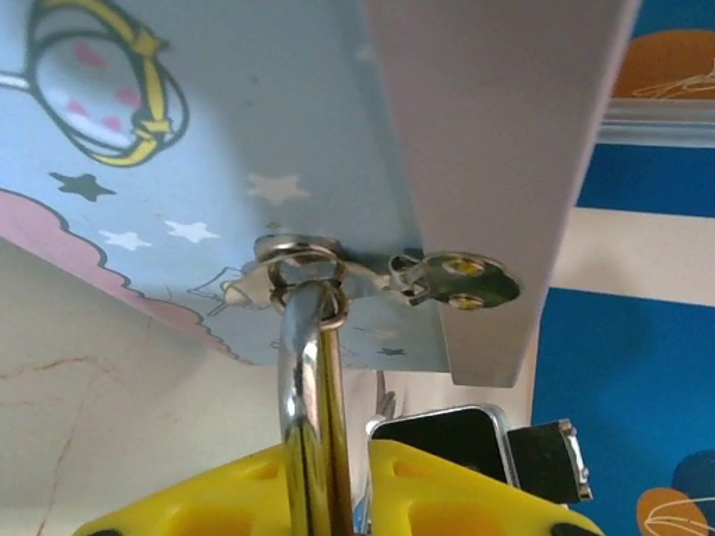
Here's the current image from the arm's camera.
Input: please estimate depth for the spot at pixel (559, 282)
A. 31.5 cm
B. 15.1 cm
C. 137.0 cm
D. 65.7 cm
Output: D
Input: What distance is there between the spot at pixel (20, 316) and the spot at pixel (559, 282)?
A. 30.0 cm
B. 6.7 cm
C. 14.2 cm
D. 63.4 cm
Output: D
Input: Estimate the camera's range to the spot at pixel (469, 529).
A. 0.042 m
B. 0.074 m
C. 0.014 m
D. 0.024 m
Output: B
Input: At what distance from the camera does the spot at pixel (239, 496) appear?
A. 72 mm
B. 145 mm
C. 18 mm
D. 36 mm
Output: A
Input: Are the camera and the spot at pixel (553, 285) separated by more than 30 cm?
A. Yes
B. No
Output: A
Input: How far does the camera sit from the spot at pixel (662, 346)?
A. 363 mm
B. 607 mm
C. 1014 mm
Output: B
